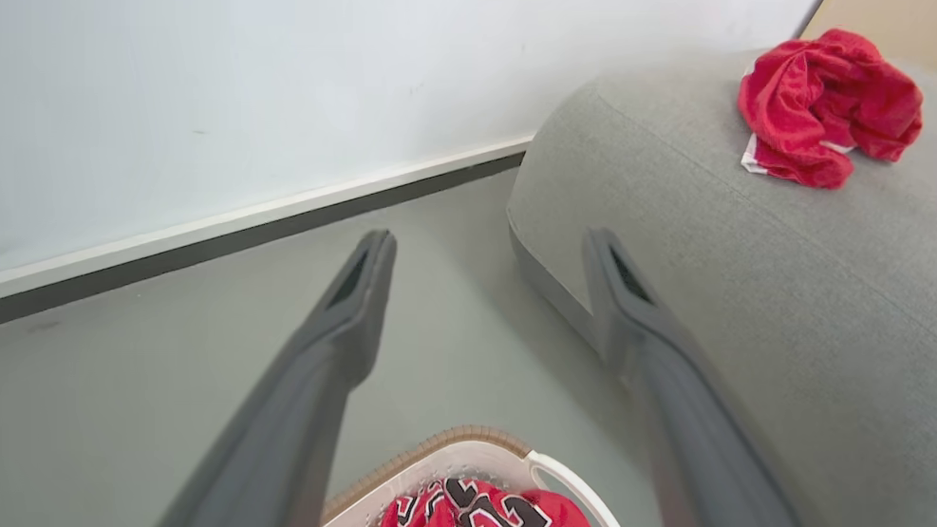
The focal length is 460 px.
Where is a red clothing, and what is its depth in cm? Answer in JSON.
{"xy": [459, 501], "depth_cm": 37.6}
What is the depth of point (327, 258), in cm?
66.9
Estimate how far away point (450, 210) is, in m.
0.813
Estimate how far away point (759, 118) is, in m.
0.435
